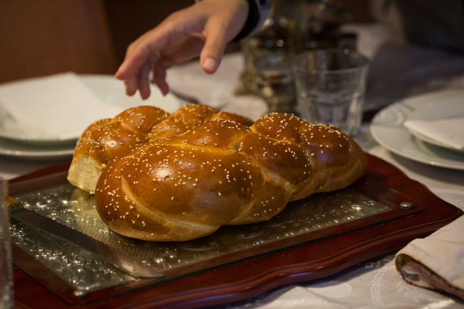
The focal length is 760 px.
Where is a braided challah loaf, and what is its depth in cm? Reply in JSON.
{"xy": [222, 175], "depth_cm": 64.0}
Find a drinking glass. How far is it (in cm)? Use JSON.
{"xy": [331, 87], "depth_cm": 91.5}
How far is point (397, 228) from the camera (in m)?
0.658
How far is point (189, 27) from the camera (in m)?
0.885
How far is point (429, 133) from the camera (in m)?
0.795
